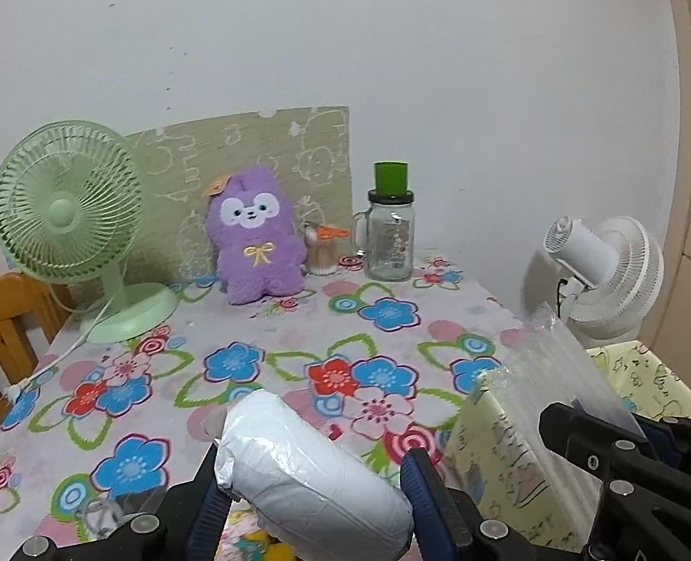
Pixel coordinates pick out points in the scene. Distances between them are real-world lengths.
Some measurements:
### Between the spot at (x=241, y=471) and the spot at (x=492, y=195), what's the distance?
~0.799 m

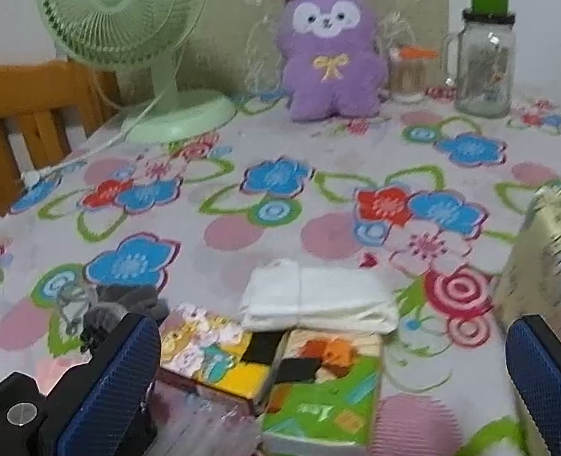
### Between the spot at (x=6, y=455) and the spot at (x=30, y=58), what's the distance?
~0.859 m

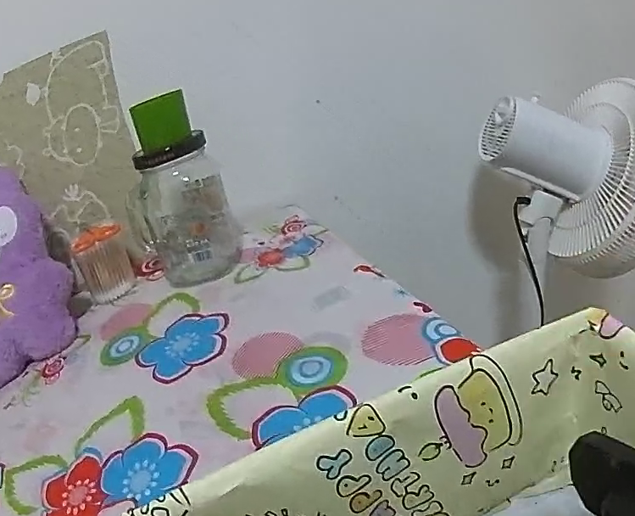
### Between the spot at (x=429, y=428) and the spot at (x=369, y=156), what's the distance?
~0.564 m

